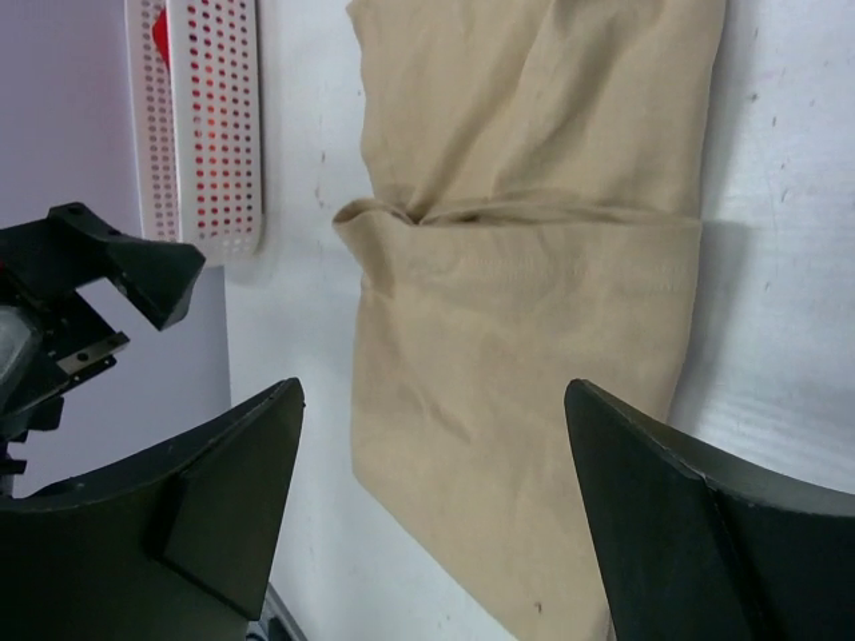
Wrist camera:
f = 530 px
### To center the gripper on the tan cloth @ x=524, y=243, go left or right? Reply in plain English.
Right, I think.

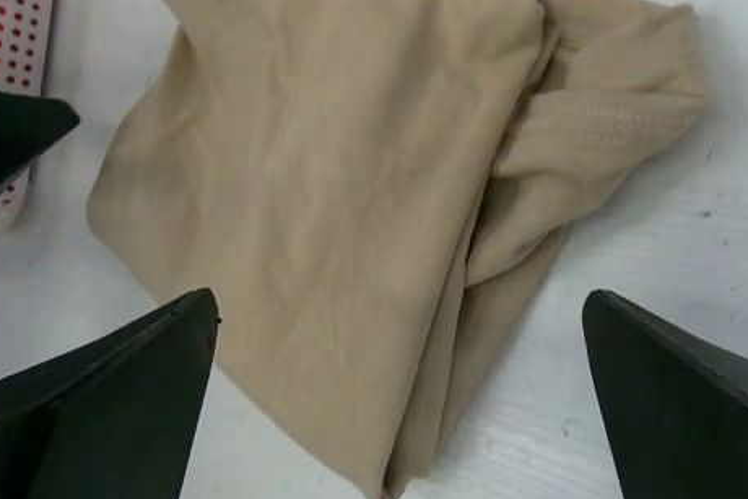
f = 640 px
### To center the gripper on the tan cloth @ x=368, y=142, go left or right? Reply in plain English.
Left, I think.

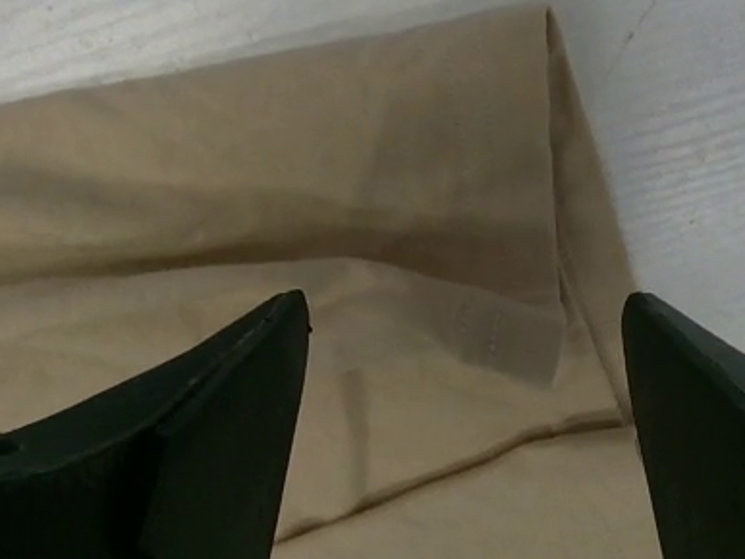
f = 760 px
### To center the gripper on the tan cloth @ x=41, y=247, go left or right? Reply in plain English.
Left, I think.

